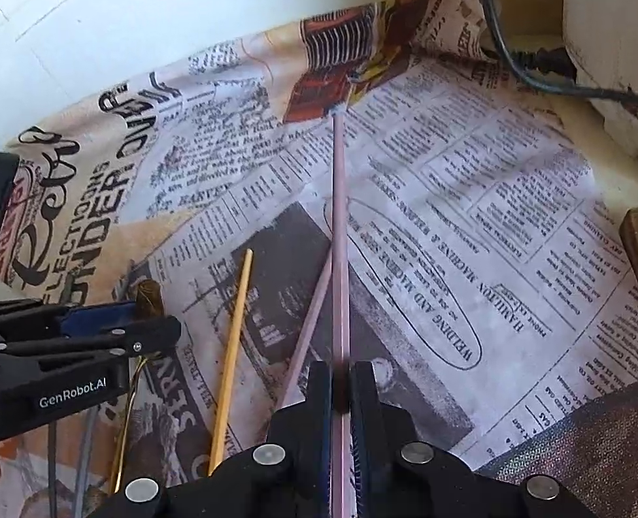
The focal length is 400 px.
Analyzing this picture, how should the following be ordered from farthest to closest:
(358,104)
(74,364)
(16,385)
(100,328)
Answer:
(358,104) → (100,328) → (74,364) → (16,385)

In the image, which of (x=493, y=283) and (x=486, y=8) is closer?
(x=486, y=8)

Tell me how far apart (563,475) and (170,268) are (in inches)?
10.12

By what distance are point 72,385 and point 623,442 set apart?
0.218 m

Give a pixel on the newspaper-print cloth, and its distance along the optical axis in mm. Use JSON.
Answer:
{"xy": [476, 237], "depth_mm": 205}

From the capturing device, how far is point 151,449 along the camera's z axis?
0.641 feet

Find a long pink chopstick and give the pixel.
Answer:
(340, 237)

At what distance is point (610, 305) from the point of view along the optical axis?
0.157m

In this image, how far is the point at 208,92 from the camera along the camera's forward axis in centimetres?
37.3

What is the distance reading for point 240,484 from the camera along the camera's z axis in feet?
0.210

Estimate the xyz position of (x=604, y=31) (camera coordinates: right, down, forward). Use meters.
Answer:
(0.159, -0.131, 0.158)

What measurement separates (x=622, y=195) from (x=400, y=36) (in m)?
0.228

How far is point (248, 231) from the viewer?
0.255 metres

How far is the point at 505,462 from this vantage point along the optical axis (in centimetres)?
14.3

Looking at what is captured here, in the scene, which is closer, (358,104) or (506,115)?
(506,115)

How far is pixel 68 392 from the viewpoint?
0.119 meters

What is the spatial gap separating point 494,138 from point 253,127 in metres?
0.188

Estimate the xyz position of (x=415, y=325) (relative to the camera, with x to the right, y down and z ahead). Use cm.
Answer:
(4.6, 3.2, 18.9)

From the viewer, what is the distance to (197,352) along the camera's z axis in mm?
217
